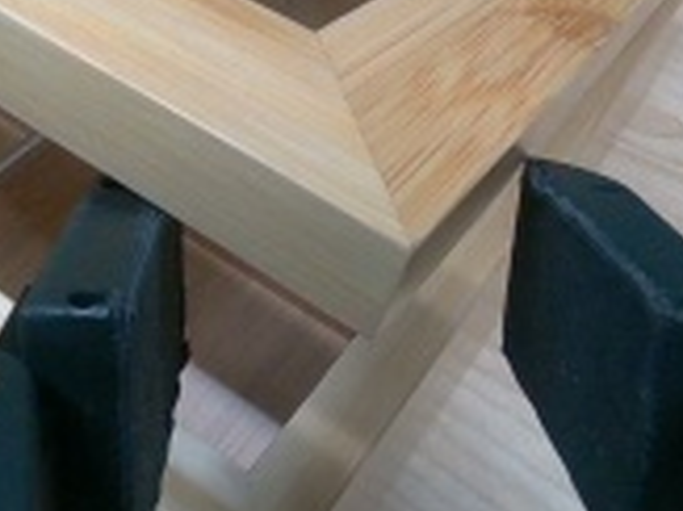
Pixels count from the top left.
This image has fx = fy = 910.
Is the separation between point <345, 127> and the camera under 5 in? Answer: yes
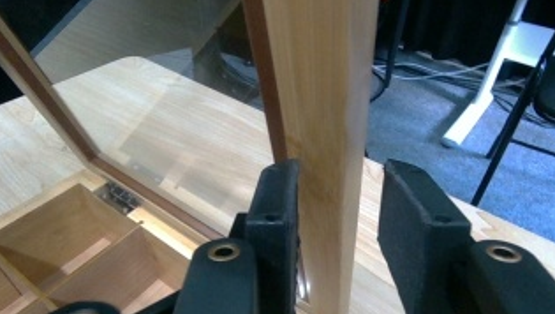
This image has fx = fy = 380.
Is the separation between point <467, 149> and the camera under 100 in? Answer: yes
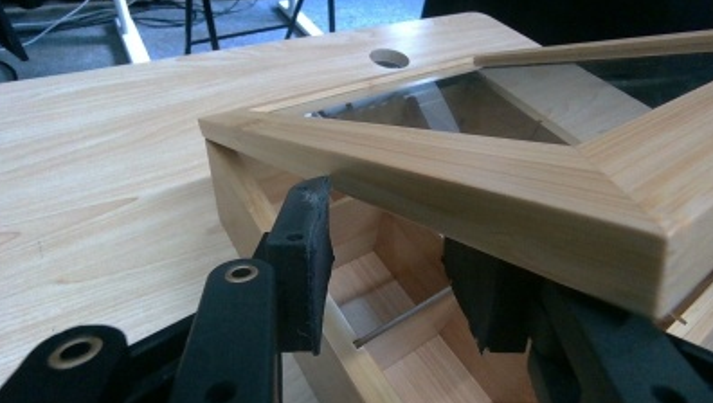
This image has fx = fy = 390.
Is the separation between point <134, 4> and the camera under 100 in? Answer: yes
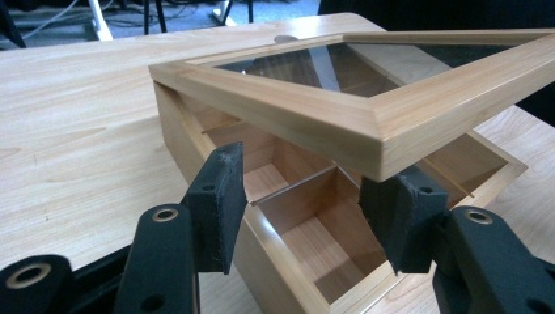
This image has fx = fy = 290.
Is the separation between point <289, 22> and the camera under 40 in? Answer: yes
